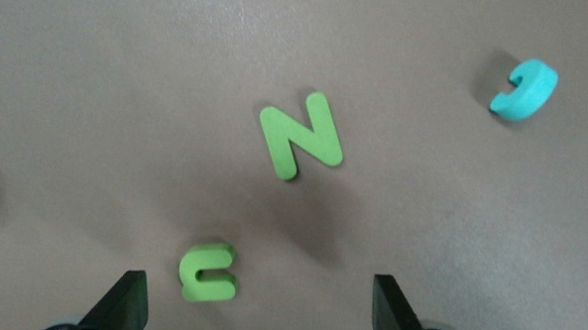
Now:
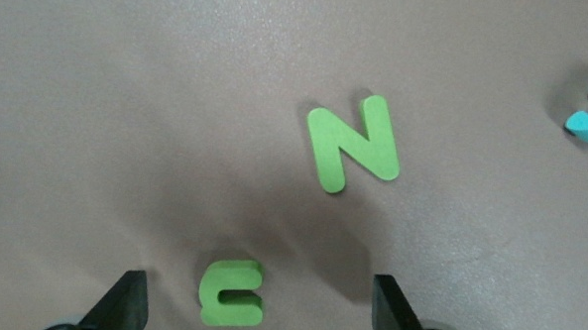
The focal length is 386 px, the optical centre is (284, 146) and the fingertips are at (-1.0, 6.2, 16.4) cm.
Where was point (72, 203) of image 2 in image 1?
[70, 204]
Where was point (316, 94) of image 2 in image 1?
[268, 95]
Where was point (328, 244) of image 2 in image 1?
[288, 224]
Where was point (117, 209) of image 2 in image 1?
[108, 206]
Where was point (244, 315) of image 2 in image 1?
[219, 291]
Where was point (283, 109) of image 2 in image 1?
[241, 109]
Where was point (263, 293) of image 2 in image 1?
[236, 271]
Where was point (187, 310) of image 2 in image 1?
[171, 289]
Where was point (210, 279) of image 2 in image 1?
[188, 261]
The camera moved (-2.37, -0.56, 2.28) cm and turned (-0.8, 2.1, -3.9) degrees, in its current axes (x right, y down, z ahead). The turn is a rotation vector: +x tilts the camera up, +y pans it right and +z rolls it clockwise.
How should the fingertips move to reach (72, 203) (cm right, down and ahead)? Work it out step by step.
Same point in image 1: (70, 204)
Lens distortion: small
With the camera's turn undone = (70, 204) rotated by (0.8, -2.1, 3.9) degrees = (48, 184)
Disparity in x = 48 − 72 = -24 px
Pixels from centre = 48 − 284 = -236 px
Depth = (focal length × move right − pixels from centre × move ahead) / disparity = (386 × (-2.37) − (-236) × 2.28) / (-24) = (-914.82 − (-538.08)) / (-24) = -376.74 / (-24) = 15.7 cm
Right of the camera = (x − centre x) × depth / focal length = (72 − 284) × 15.7 / 386 = -8.6 cm
Down from the camera = (y − centre y) × depth / focal length = (203 − 146) × 15.7 / 386 = 2.3 cm
Offset = (right, down, depth) − fingertips = (-8.6, 2.3, 15.7) − (-1.0, 6.2, 16.4) = (-7.6, -3.9, -0.7) cm
Is that point where the fingertips would close? no
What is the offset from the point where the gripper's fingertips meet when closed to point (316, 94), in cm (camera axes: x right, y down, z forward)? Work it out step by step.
Same point in image 1: (268, 95)
Lens distortion: small
With the camera's turn undone = (268, 95) rotated by (0.8, -2.1, 3.9) degrees = (257, 88)
Disparity in x = 257 − 316 = -59 px
Pixels from centre = 257 − 284 = -27 px
Depth = (focal length × move right − pixels from centre × move ahead) / disparity = (386 × (-2.37) − (-27) × 2.28) / (-59) = (-914.82 − (-61.56)) / (-59) = -853.26 / (-59) = 14.5 cm
Right of the camera = (x − centre x) × depth / focal length = (316 − 284) × 14.5 / 386 = 1.2 cm
Down from the camera = (y − centre y) × depth / focal length = (94 − 146) × 14.5 / 386 = -2.0 cm
Offset = (right, down, depth) − fingertips = (1.2, -2.0, 14.5) − (-1.0, 6.2, 16.4) = (2.2, -8.2, -1.9) cm
Is that point where the fingertips would close? no
